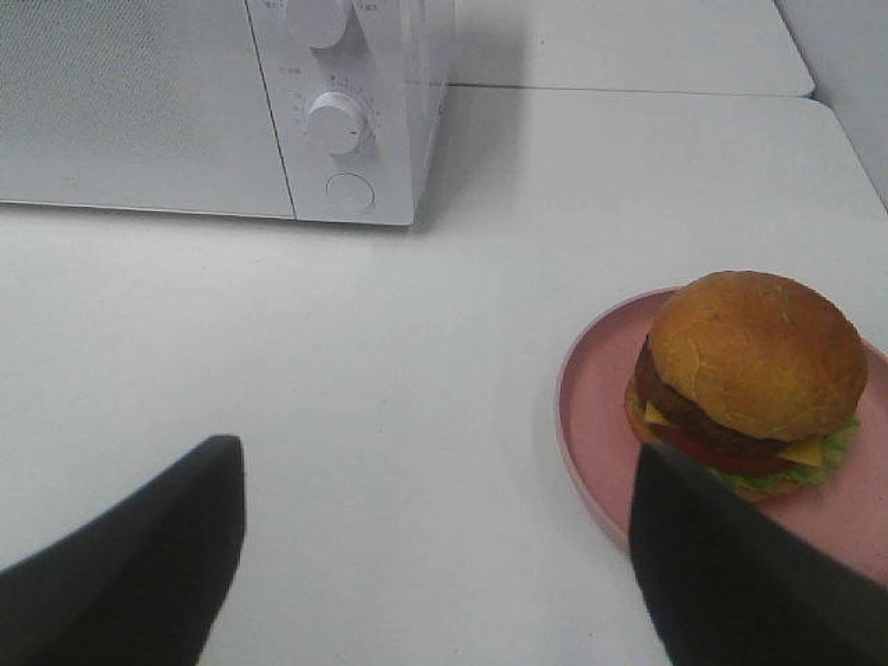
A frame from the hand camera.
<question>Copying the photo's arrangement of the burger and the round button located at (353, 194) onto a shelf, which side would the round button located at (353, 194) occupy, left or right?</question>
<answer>Left</answer>
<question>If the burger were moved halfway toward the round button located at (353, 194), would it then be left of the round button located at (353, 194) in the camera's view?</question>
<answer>No</answer>
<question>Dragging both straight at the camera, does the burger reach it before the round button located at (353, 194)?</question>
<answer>Yes</answer>
